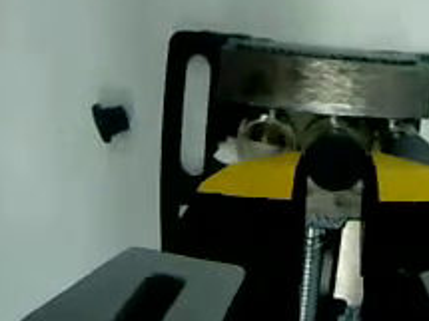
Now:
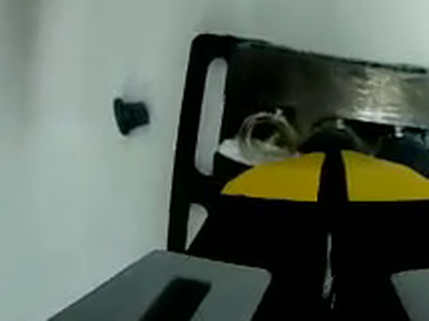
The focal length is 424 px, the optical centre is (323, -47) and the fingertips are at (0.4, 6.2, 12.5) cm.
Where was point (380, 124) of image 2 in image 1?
[373, 118]
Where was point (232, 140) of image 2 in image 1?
[227, 142]
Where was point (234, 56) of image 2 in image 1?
[219, 56]
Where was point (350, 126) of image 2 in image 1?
[345, 123]
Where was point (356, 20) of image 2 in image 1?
[333, 10]
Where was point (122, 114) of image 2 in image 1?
[102, 120]
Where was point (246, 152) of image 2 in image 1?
[242, 154]
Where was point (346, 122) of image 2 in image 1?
[340, 119]
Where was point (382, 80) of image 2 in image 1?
[374, 74]
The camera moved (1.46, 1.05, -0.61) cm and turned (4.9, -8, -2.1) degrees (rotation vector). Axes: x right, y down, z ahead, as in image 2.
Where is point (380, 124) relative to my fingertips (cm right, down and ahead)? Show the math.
In image 1: (373, 118)
Lens distortion: significant, but it mostly cancels in the depth
Corrected for the turn = (373, 118) rotated by (-4.9, 8, 2.1) degrees = (430, 169)
Disparity in x = 430 - 380 = 50 px
Pixels from centre = 430 - 323 = 107 px
Depth = (focal length * move right - pixels from centre * move ahead) / disparity = (424 * 1.46 - 107 * (-0.61)) / 50 = (619.04 - (-65.27)) / 50 = 684.31 / 50 = 13.7 cm
Right of the camera ~ 2.0 cm
Down from the camera ~ 5.9 cm
Offset = (right, down, depth) - fingertips = (2.0, 5.9, 13.7) - (0.4, 6.2, 12.5) = (1.6, -0.3, 1.2) cm
Between the fingers? maybe
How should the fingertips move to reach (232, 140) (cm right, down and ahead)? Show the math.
In image 1: (227, 142)
Lens distortion: significant, but it mostly cancels in the depth
Corrected for the turn = (227, 142) rotated by (-4.9, 8, 2.1) degrees = (277, 180)
Disparity in x = 277 - 232 = 45 px
Pixels from centre = 277 - 323 = -46 px
Depth = (focal length * move right - pixels from centre * move ahead) / disparity = (424 * 1.46 - (-46) * (-0.61)) / 45 = (619.04 - 28.06) / 45 = 590.98 / 45 = 13.1 cm
Right of the camera ~ -3.1 cm
Down from the camera ~ 6.3 cm
Offset = (right, down, depth) - fingertips = (-3.1, 6.3, 13.1) - (0.4, 6.2, 12.5) = (-3.5, 0.1, 0.6) cm
Between the fingers? maybe
